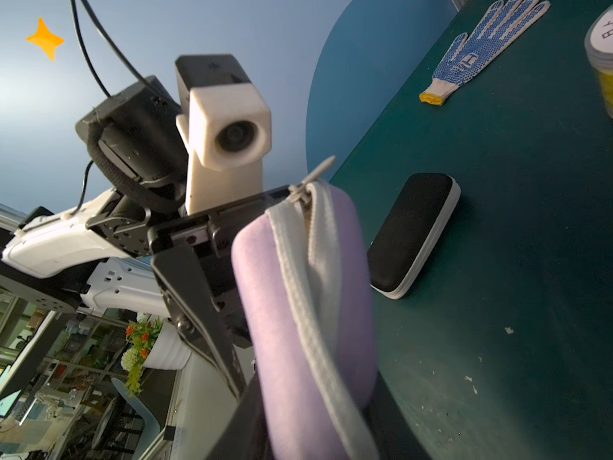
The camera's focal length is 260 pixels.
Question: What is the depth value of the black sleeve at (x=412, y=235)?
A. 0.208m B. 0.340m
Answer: B.

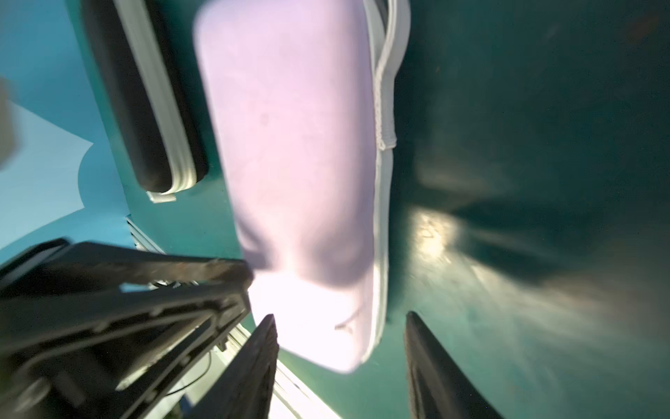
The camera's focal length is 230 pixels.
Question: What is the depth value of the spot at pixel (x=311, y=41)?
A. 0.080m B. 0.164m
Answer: A.

